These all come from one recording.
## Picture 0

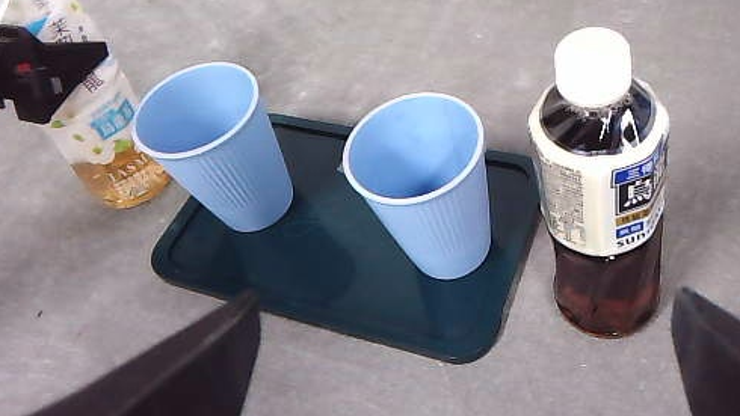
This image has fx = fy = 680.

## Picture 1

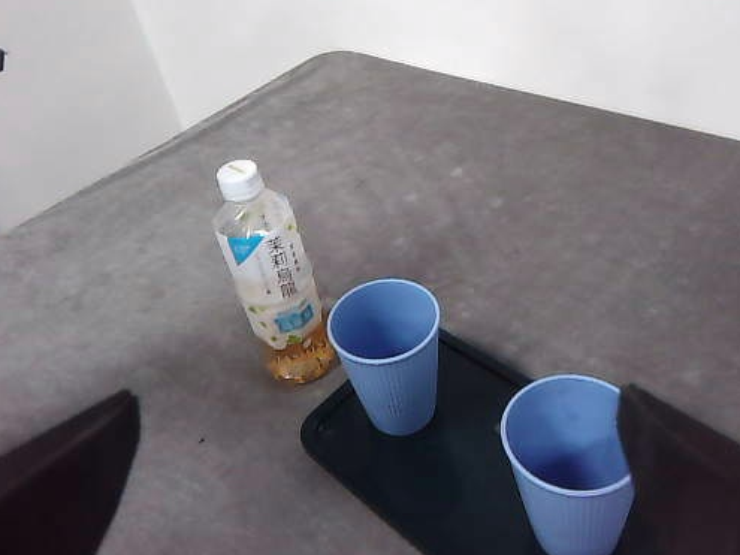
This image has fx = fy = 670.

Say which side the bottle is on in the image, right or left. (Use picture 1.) left
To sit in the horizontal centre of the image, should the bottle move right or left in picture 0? left
